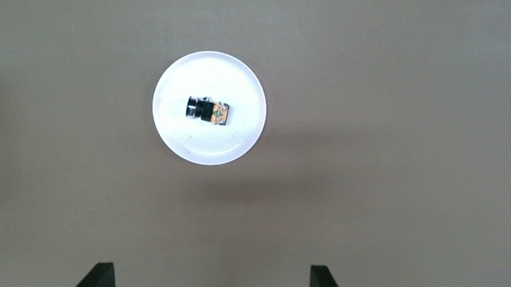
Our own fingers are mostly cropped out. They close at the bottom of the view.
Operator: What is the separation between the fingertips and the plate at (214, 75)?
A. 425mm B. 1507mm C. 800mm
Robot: A
